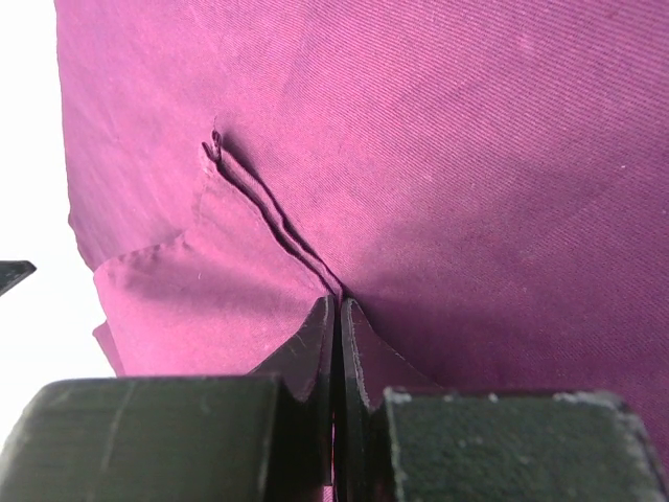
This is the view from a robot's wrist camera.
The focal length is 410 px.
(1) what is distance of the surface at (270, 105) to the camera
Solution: 0.142 m
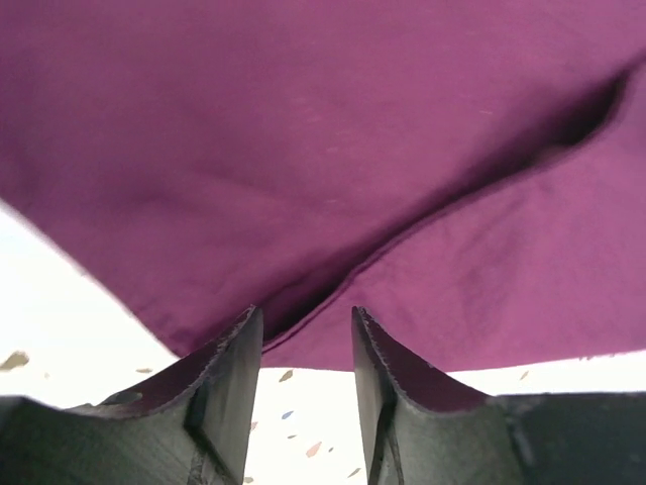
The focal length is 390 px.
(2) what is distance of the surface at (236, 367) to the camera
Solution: 0.098 m
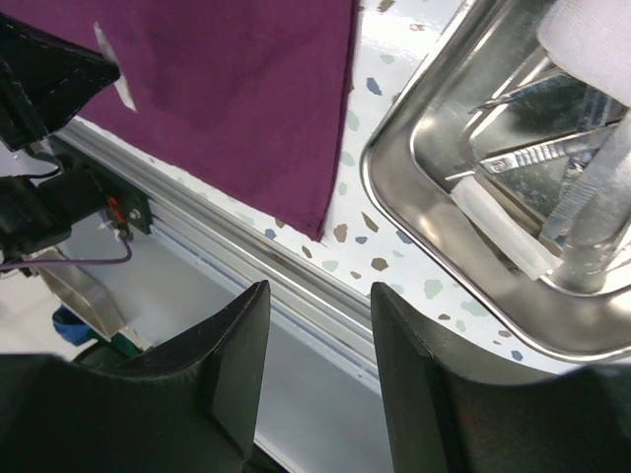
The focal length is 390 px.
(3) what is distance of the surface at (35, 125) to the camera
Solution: 0.246 m
